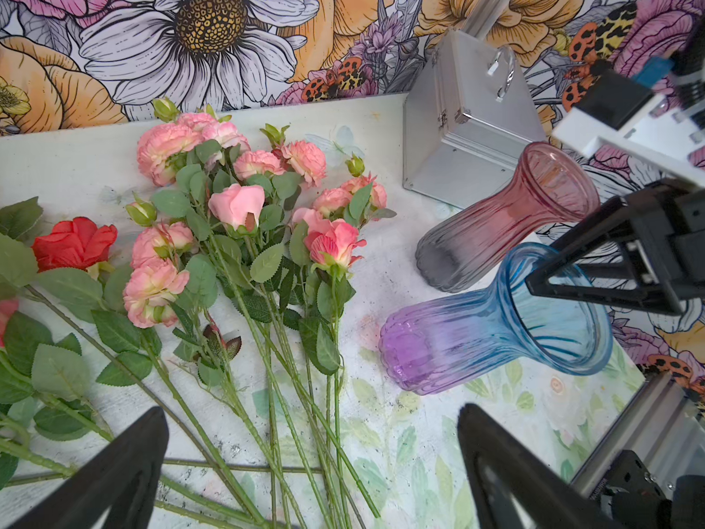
Report fingertip-to-rose-tinted vase seen at (x=527, y=210) range. (in centimetres)
Approximately 34.2 centimetres
Left/right offset of the red rose seen at (x=77, y=243) with respect to the end effector, in centimetres?
25.4 centimetres left
how far do the fingers have to go forward to get to the red rose seen at (x=77, y=243)
(in centimetres)
Approximately 22.5 centimetres
